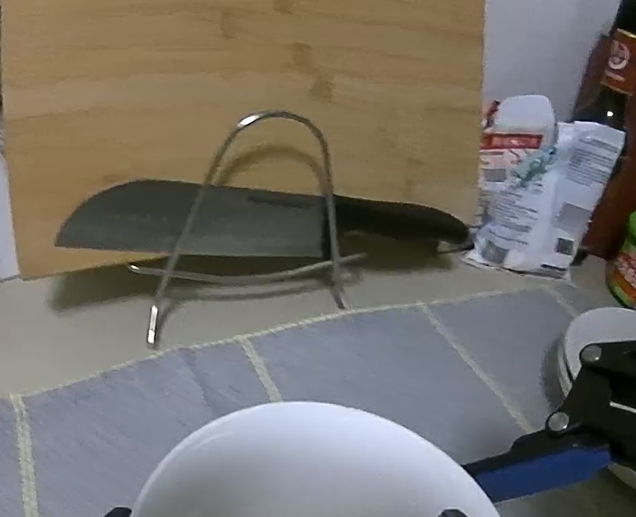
farther object (the surface at (225, 38) | the surface at (591, 135)): surface at (591, 135)
farther object (the surface at (51, 437) | the surface at (559, 154)): surface at (559, 154)
the surface at (559, 154) distance from the surface at (591, 135) (inches): 1.4
